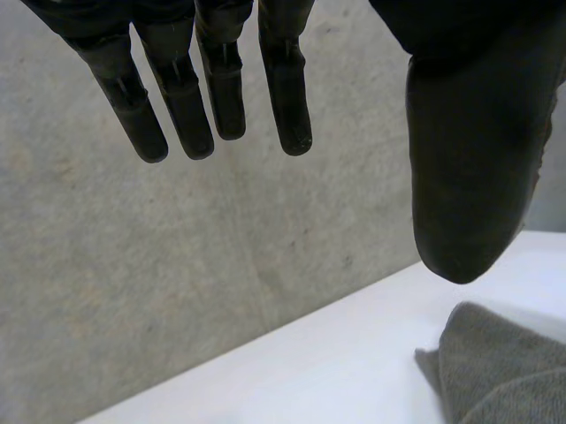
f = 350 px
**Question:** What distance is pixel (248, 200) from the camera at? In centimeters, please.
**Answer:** It's roughly 67 centimeters from the lens.

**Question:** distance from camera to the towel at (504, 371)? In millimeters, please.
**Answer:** Roughly 339 millimeters from the viewpoint.

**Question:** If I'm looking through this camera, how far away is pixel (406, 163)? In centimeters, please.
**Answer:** Roughly 82 centimeters.

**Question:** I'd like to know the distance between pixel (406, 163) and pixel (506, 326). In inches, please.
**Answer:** It comes to 20 inches.

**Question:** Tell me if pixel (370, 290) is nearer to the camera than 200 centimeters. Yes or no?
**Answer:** Yes

